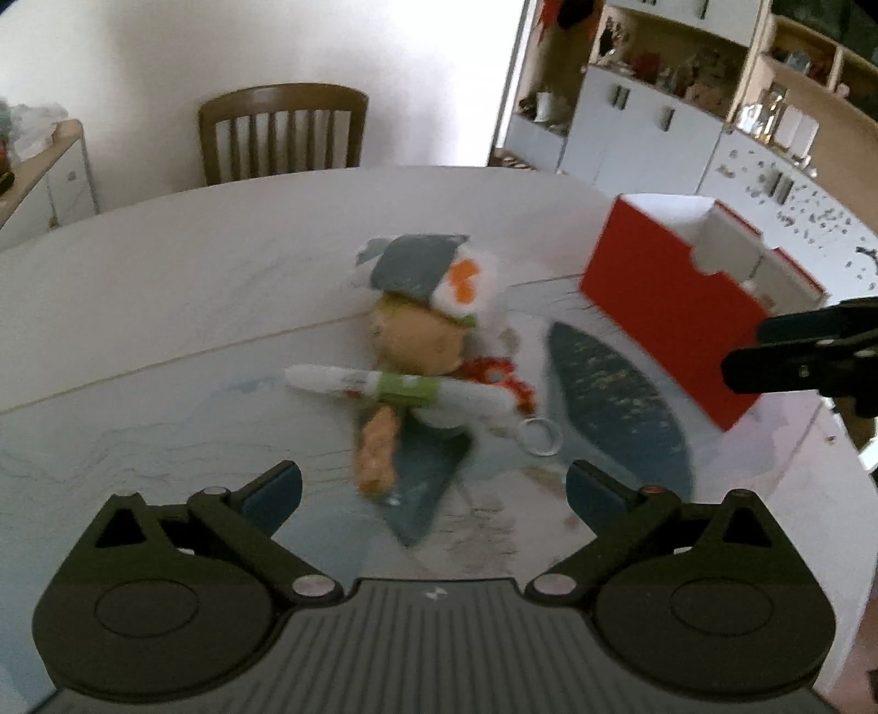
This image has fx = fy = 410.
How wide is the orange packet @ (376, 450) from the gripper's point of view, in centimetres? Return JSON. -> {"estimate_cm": 2.2}
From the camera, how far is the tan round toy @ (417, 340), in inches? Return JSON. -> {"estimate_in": 9.7}
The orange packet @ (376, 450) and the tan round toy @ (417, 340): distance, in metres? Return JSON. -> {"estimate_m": 0.070}
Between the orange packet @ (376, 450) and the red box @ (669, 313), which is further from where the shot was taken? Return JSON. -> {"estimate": "red box"}
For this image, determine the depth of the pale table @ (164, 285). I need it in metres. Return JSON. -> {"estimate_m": 0.299}
